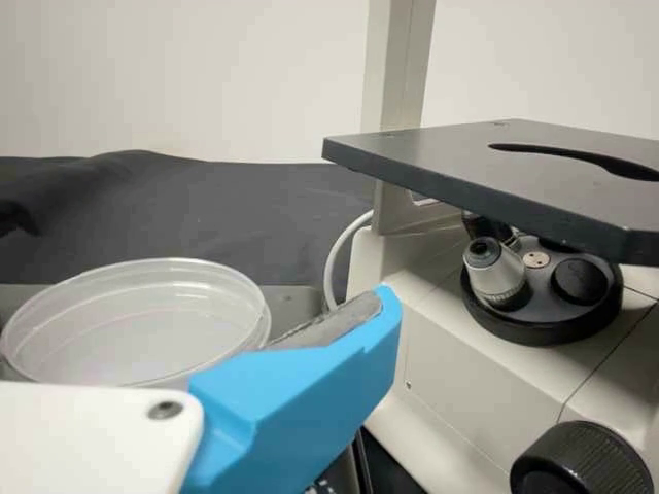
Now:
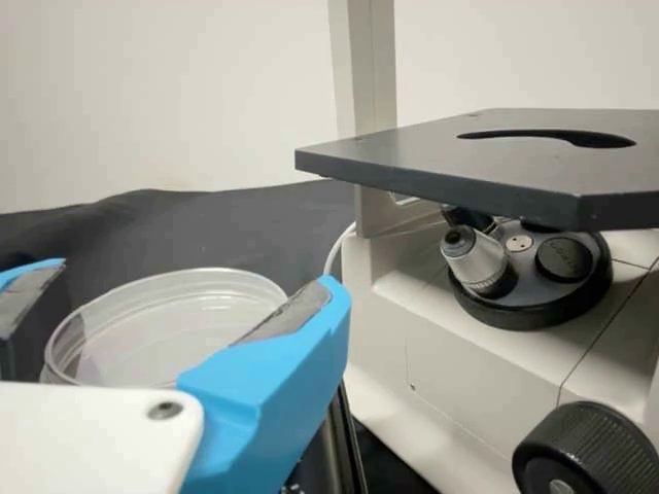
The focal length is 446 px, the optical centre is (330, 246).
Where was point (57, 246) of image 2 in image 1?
[48, 199]
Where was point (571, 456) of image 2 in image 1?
[574, 474]
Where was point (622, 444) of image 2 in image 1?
[621, 467]
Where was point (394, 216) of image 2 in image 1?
[410, 216]
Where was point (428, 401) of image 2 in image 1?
[424, 402]
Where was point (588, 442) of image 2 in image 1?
[590, 461]
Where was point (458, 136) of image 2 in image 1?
[490, 146]
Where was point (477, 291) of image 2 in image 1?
[490, 302]
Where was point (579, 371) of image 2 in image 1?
[583, 391]
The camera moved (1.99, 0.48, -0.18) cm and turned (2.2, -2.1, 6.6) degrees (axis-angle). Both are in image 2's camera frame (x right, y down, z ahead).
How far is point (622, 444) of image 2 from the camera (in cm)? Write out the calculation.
In image 1: (621, 467)
Lens distortion: small
Corrected for the turn = (621, 467) rotated by (-2.2, 2.1, -6.6) degrees = (677, 457)
Disparity in x = 677 − 622 = 55 px
Pixels from centre = 677 − 330 = 347 px
Depth = (focal length × move right − pixels from centre × move ahead) / disparity = (446 × 1.99 − 347 × (-0.18)) / 55 = (887.54 − (-62.46)) / 55 = 950 / 55 = 17.3 cm
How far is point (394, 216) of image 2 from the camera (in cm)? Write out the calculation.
In image 1: (410, 216)
Lens distortion: small
Corrected for the turn = (410, 216) rotated by (-2.2, 2.1, -6.6) degrees = (424, 223)
Disparity in x = 424 − 394 = 30 px
Pixels from centre = 424 − 330 = 94 px
Depth = (focal length × move right − pixels from centre × move ahead) / disparity = (446 × 1.99 − 94 × (-0.18)) / 30 = (887.54 − (-16.92)) / 30 = 904.46 / 30 = 30.1 cm
